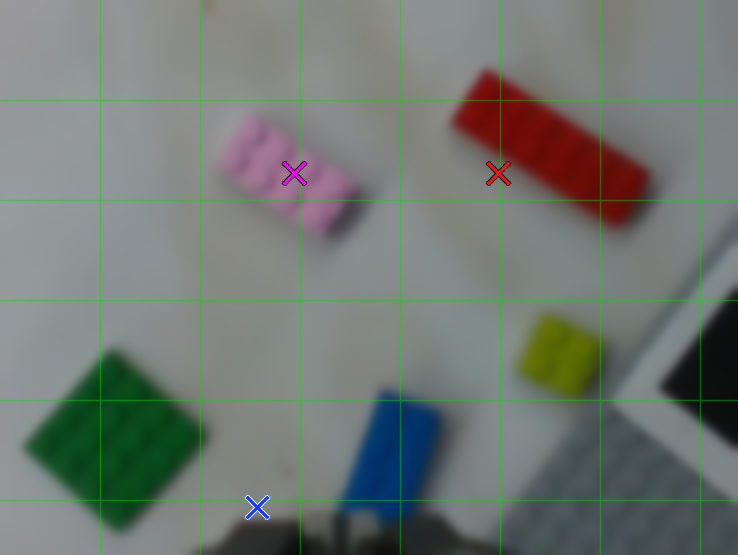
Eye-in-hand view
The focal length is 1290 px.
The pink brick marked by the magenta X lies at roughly 31.3cm from the camera.
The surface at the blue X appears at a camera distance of 32.4cm.
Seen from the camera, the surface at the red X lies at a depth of 32.2cm.
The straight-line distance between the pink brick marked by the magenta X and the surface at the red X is 5.1cm.
